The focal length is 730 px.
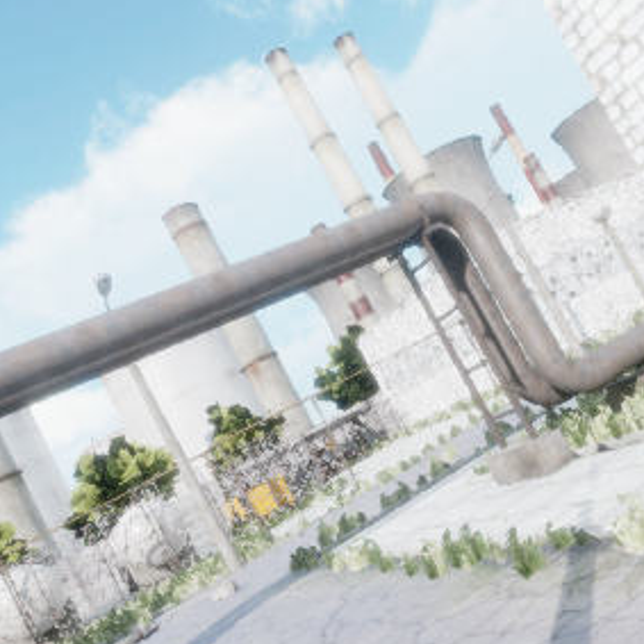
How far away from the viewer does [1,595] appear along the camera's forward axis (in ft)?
107

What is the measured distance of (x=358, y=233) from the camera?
12136 mm

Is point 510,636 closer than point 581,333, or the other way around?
point 510,636

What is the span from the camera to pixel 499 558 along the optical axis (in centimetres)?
865

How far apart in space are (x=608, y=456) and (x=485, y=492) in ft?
10.5

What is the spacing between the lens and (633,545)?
6370mm

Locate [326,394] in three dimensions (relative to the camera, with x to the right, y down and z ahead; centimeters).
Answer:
(69, 632, 6205)

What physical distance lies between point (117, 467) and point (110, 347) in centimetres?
4592

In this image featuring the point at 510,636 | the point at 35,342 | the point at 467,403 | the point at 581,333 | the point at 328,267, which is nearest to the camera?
the point at 510,636

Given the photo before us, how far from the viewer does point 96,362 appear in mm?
11245

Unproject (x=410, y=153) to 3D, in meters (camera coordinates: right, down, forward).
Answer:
(8.02, -14.52, 63.39)

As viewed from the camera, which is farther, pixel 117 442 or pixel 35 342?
pixel 117 442

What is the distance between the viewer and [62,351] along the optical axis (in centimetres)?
1012

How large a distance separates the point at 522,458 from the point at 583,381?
1.81 meters

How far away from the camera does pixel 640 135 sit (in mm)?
10457

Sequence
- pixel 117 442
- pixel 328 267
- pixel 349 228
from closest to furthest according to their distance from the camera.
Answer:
pixel 349 228 < pixel 328 267 < pixel 117 442

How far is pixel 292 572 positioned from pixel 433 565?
7.89 m

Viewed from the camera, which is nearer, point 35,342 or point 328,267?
point 35,342

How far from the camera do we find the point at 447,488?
16679 mm

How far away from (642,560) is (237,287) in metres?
6.99

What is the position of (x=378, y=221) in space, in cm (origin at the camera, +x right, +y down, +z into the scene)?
(102, -167, 1233)

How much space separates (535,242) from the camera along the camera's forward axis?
39.9 m

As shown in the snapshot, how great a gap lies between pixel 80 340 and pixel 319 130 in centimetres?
5356
